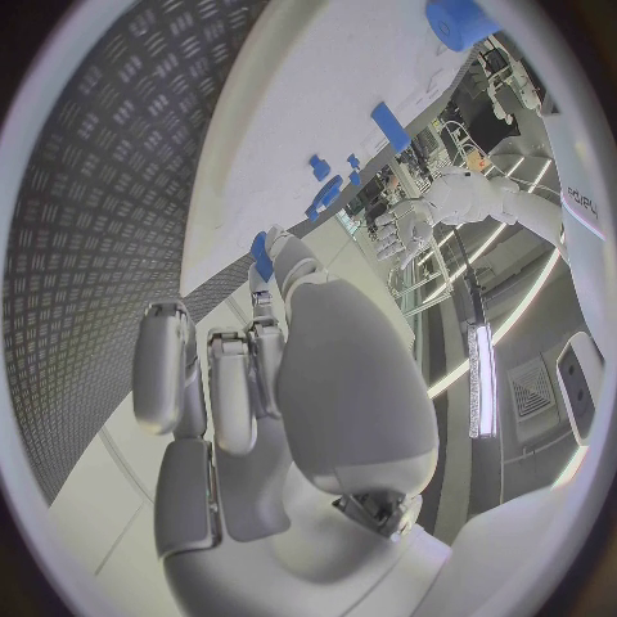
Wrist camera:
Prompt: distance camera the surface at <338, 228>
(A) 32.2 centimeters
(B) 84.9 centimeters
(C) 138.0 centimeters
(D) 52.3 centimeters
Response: C

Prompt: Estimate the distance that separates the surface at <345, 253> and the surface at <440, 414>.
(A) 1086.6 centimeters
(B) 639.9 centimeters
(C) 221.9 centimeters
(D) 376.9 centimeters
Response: C

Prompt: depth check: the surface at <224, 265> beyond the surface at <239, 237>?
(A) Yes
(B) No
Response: A

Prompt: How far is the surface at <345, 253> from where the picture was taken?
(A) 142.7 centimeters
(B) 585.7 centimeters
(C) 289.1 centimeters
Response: A

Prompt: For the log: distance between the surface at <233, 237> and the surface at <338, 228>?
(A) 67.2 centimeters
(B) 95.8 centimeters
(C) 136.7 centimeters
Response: C

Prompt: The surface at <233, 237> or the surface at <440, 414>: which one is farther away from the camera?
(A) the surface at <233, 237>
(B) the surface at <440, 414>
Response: B

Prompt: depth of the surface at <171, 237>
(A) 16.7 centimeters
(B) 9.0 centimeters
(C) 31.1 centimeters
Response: B

